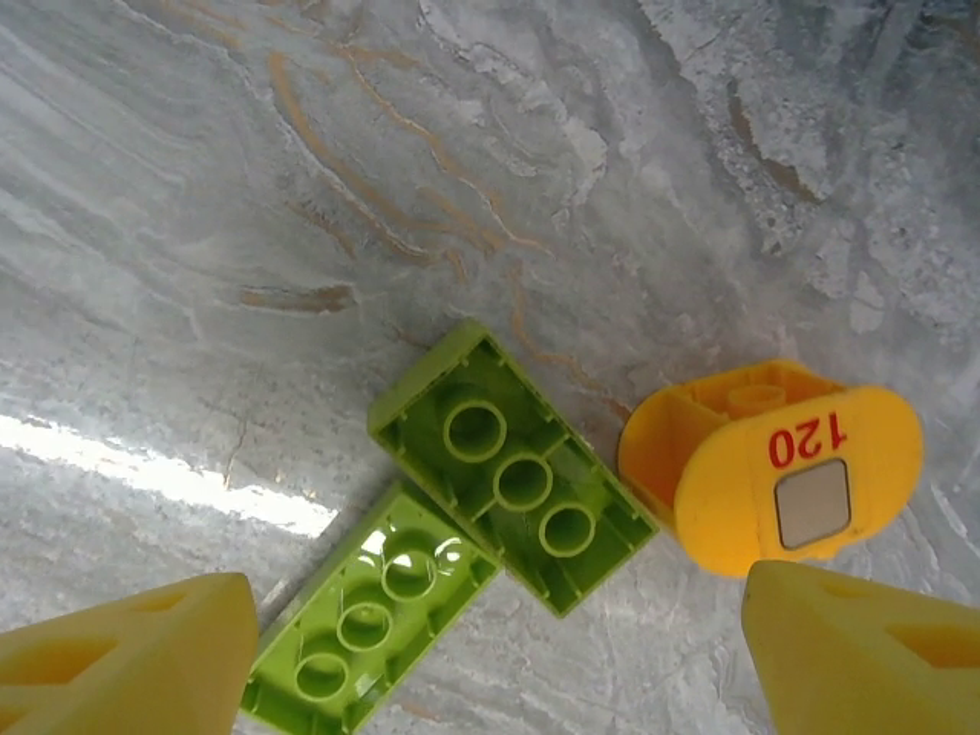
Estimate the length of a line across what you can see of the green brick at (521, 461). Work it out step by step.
Actual span ~ 3.1 cm
Endpoints: (457, 520), (565, 421)
Apparent span = sqrt((565 - 457)**2 + (520 - 421)**2) = 147 px
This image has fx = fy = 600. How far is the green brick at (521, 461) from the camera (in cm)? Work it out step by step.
Distance from the camera = focal length * actual span / apparent span = 600 * 3.1 / 147 = 12.7 cm
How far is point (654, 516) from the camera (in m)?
0.142
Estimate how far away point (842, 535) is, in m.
0.137
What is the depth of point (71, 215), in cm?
11.9
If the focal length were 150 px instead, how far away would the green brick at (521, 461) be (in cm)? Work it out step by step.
Distance from the camera = focal length * actual span / apparent span = 150 * 3.1 / 147 = 3.2 cm
